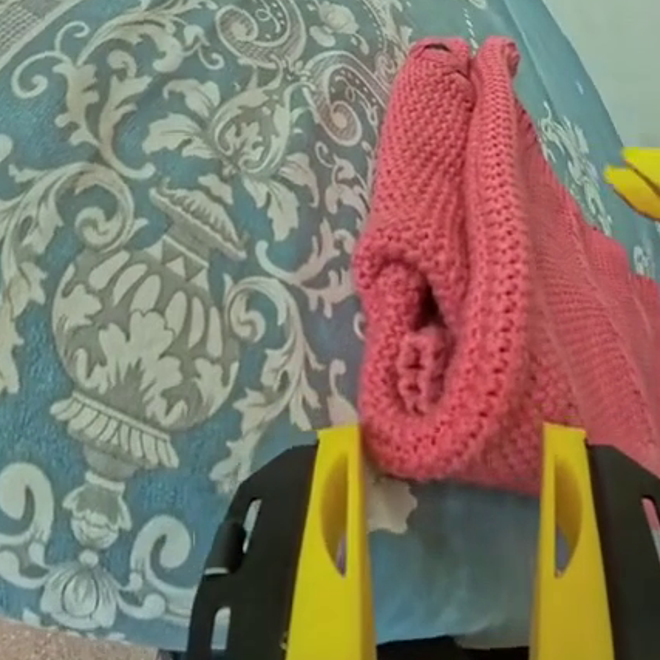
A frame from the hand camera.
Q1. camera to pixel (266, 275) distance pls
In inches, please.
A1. 7.9

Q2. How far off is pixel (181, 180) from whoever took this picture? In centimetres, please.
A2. 18.6

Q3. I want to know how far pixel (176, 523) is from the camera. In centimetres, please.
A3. 14.3

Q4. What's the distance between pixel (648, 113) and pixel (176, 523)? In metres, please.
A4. 1.145

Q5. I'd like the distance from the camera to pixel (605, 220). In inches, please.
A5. 24.0

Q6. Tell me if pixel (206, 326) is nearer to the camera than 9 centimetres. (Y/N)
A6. N

